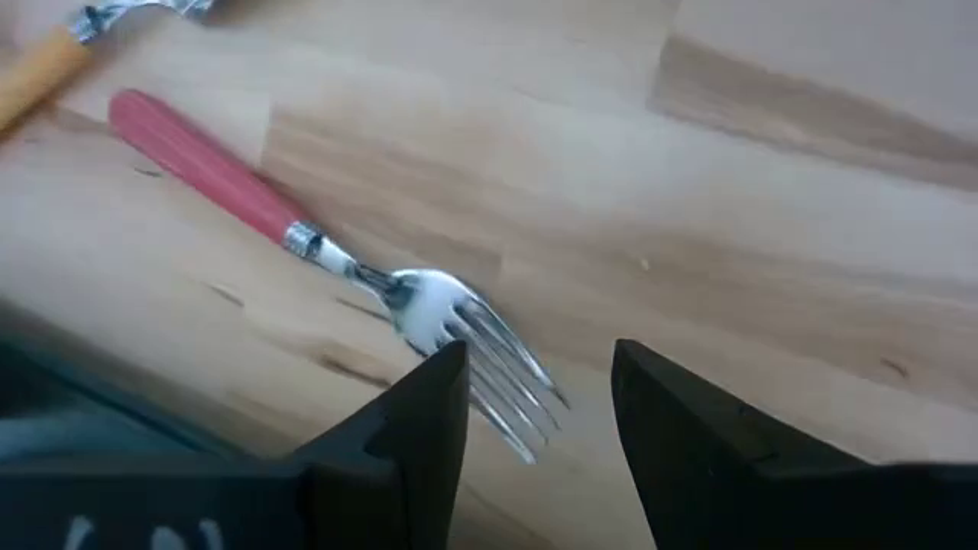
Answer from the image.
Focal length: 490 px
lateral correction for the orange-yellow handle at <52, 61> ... left
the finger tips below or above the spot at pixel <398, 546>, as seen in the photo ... above
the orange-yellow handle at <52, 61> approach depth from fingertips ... 10.3 cm
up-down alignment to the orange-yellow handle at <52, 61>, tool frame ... 6.7 cm up
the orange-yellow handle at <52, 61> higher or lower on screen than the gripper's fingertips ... higher
